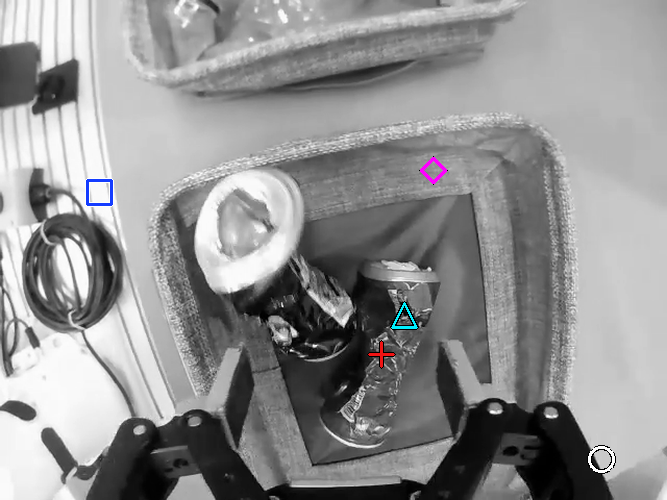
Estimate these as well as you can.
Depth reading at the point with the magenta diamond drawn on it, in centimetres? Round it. about 24 cm
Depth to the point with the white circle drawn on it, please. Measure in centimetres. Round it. about 32 cm
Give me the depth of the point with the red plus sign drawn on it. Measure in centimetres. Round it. about 22 cm
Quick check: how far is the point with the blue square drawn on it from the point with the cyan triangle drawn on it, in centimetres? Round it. about 39 cm
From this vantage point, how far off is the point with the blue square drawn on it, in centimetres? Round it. about 39 cm
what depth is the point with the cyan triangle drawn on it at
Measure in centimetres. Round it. about 22 cm
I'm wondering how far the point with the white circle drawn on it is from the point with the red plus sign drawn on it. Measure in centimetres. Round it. about 35 cm
